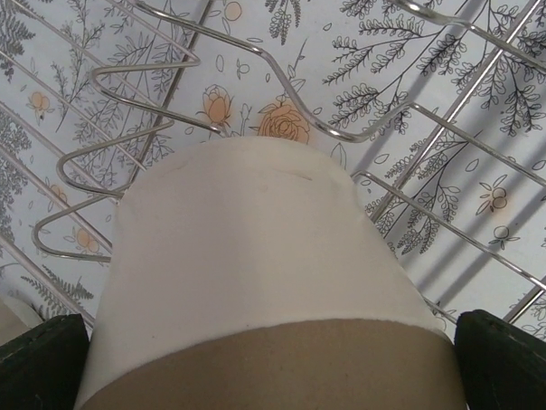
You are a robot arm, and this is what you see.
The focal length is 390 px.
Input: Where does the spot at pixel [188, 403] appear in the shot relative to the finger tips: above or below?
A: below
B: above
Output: A
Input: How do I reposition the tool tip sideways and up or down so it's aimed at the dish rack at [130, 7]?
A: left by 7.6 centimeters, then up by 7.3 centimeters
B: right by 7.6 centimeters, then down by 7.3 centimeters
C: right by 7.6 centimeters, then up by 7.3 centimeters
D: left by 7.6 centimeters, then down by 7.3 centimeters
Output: A
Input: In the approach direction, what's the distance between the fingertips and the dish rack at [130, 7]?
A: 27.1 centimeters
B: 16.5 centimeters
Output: B
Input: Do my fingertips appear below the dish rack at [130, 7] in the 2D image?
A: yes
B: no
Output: A
